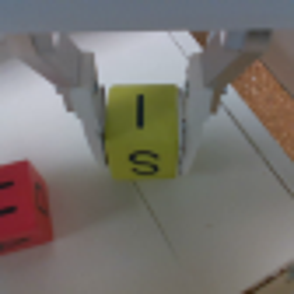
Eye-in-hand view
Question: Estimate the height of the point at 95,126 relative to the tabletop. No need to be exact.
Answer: Its height is 30mm.

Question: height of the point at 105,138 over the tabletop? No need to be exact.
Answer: Its height is 17mm.

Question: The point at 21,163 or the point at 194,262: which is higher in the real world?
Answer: It's the point at 21,163.

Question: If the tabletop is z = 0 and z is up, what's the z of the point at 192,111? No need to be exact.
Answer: It's 40mm up.

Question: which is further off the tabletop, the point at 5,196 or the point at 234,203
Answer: The point at 5,196 is higher.

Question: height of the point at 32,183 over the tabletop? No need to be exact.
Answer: It's 32mm up.

